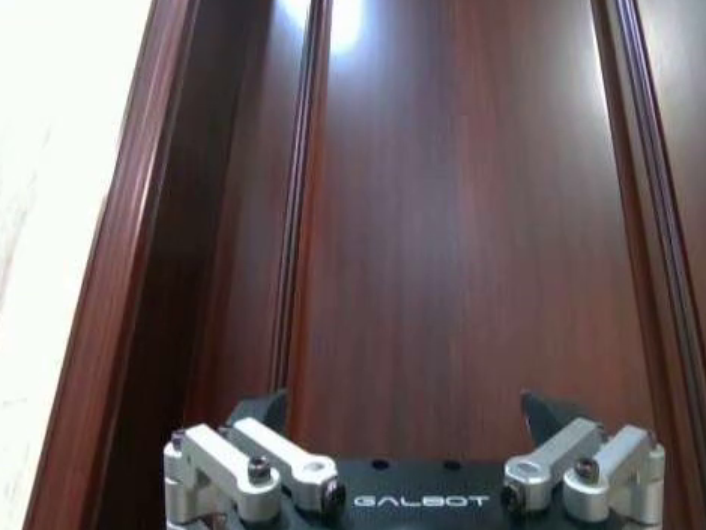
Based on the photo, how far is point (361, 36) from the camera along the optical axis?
2.243ft

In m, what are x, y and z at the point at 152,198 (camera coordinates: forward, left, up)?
(0.590, 0.236, 0.059)

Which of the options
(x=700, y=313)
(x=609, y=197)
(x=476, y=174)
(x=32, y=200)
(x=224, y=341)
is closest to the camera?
(x=700, y=313)

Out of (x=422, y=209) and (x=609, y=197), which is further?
(x=422, y=209)

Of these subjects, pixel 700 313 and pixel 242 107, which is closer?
pixel 700 313

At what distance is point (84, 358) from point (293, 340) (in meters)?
0.218

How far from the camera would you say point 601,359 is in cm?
42.6

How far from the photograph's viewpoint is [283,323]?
1.918 feet

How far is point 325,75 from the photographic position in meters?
0.688

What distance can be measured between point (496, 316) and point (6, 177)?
74.0 centimetres

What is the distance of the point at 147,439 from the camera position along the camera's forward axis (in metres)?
0.543

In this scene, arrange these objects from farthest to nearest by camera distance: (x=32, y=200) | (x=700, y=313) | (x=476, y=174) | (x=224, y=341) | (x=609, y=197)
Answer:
(x=32, y=200) > (x=224, y=341) > (x=476, y=174) > (x=609, y=197) > (x=700, y=313)

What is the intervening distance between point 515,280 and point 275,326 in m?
0.278

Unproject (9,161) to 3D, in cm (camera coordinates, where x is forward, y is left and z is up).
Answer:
(77.8, 52.8, 12.0)

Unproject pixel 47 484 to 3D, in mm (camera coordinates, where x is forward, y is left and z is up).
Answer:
(496, 296, -160)

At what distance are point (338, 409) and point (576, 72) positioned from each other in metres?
0.379

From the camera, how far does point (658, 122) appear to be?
1.529 ft

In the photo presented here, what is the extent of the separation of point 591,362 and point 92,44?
79.0cm

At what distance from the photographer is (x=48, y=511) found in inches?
19.11

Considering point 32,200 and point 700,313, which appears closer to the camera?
point 700,313

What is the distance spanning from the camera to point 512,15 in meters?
0.586

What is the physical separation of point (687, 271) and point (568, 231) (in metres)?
0.104

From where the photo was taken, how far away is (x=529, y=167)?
0.513m
